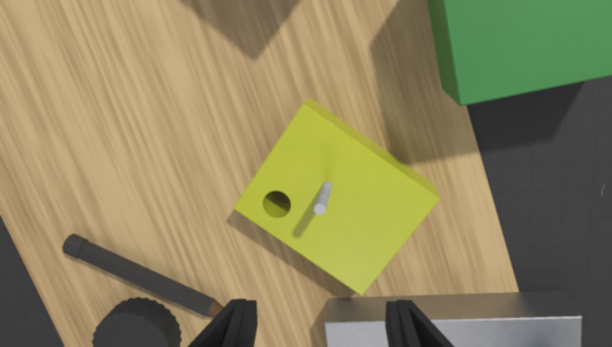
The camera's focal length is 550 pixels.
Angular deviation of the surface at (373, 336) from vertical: 90 deg
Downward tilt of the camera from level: 73 deg
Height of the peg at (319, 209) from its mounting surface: 3 centimetres
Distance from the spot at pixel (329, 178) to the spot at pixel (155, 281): 10 centimetres
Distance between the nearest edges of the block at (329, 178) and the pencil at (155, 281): 5 centimetres
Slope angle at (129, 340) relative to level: 0 deg
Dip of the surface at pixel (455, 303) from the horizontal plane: 90 deg
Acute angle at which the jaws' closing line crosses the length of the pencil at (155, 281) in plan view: 24 deg
